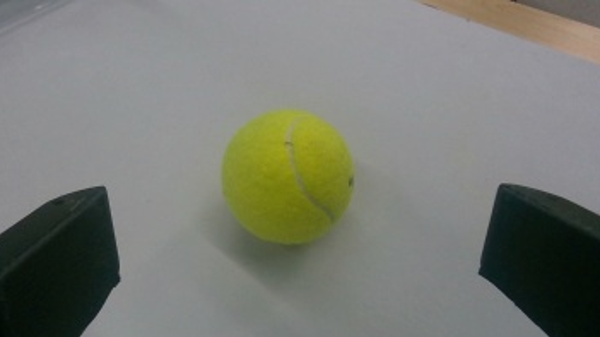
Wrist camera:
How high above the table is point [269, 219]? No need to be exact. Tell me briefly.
Its height is 4 cm.
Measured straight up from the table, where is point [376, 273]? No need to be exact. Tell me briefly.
It's 0 cm up.
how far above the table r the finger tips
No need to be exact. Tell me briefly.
The tips are 8 cm up.
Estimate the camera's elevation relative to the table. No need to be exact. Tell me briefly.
The camera is at 18 cm.
